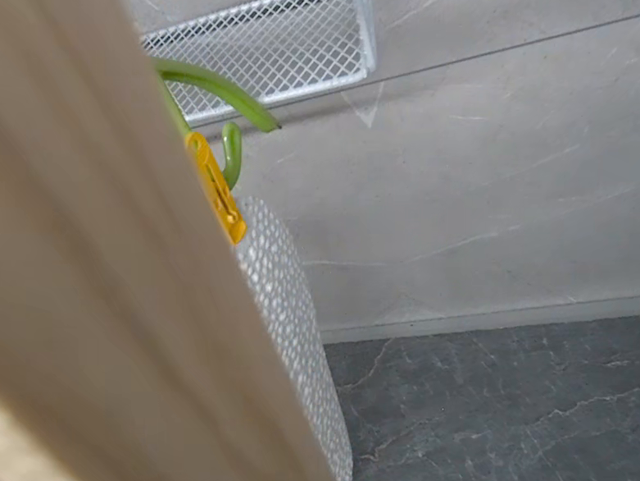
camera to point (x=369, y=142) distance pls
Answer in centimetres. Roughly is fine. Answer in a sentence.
The camera is separated from point (x=369, y=142) by 42 centimetres.
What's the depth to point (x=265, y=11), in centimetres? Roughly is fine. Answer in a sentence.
Point (x=265, y=11) appears at a camera distance of 35 centimetres.
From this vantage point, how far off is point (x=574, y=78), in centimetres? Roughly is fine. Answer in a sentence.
Point (x=574, y=78) is at a depth of 38 centimetres.
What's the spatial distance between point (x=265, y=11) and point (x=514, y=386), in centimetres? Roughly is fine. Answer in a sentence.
The vector from point (x=265, y=11) to point (x=514, y=386) has a length of 33 centimetres.
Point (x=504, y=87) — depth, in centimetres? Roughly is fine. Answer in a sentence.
Point (x=504, y=87) is at a depth of 39 centimetres.
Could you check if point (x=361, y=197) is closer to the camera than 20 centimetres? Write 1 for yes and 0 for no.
0
